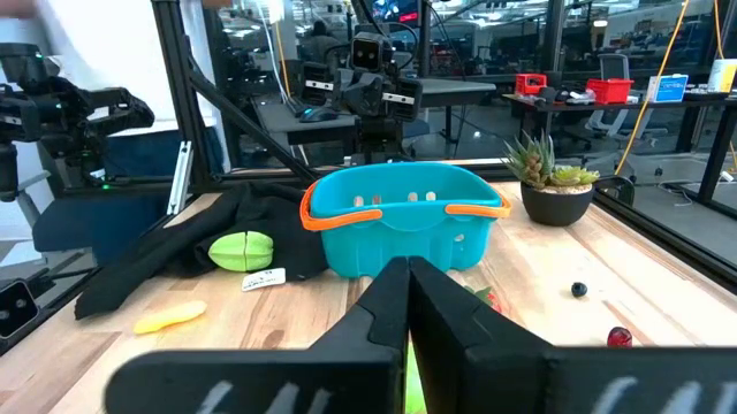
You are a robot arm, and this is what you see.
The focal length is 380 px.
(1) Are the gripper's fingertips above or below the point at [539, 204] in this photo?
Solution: below
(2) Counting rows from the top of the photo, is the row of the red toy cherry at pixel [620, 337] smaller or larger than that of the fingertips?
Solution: larger
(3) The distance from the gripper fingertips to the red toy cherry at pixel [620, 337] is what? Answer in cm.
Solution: around 30.0 cm
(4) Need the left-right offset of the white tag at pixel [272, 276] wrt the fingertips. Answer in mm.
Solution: 135 mm to the left
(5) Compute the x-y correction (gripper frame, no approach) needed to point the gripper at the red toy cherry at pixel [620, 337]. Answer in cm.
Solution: 19.6 cm to the right / 15.8 cm down
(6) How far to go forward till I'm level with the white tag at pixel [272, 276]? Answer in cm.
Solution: around 29.4 cm
